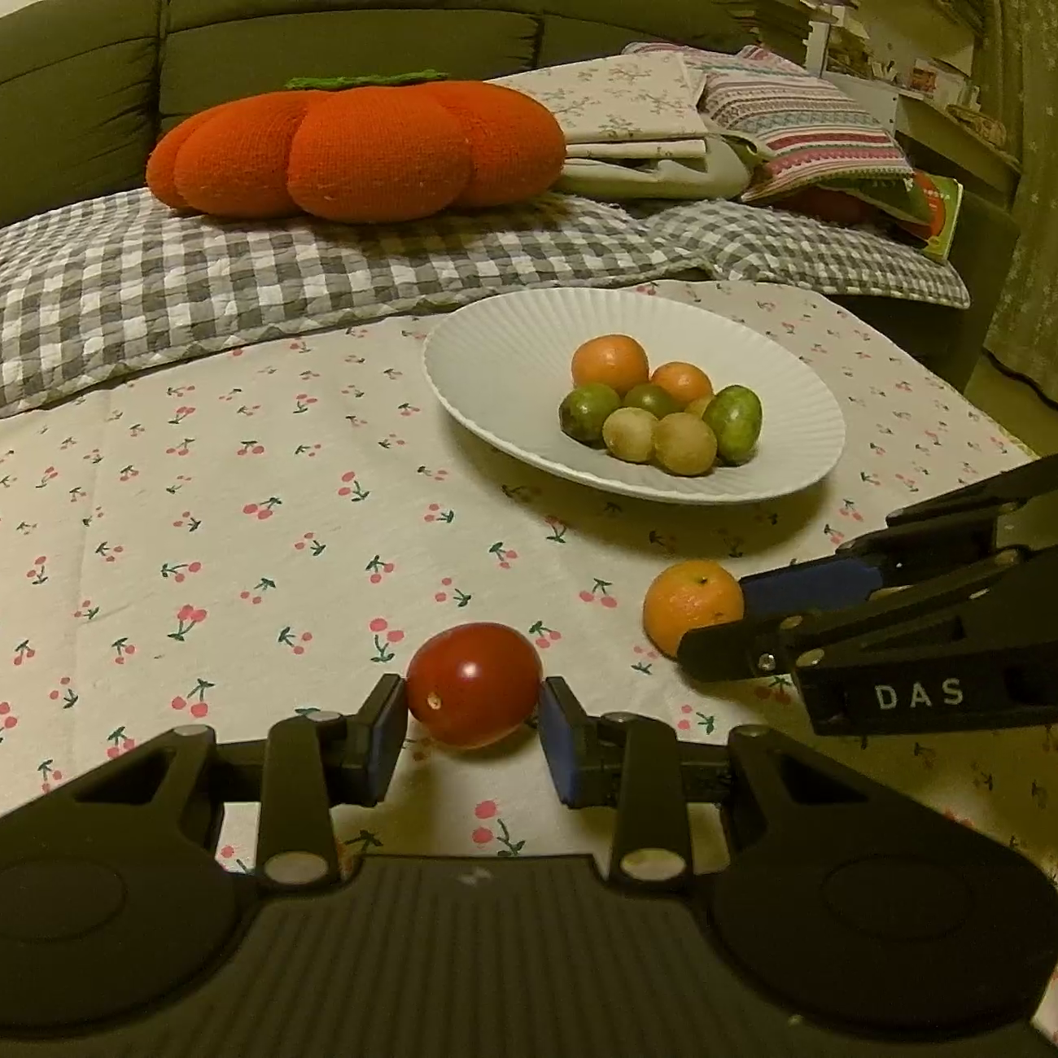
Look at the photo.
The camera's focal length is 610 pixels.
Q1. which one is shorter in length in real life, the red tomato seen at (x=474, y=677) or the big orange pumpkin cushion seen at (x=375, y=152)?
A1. red tomato

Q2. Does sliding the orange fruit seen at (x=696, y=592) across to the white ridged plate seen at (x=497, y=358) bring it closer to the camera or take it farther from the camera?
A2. farther

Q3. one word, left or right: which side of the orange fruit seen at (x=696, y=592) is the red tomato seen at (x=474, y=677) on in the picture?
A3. left

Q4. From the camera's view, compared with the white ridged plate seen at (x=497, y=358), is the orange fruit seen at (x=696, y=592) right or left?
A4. right

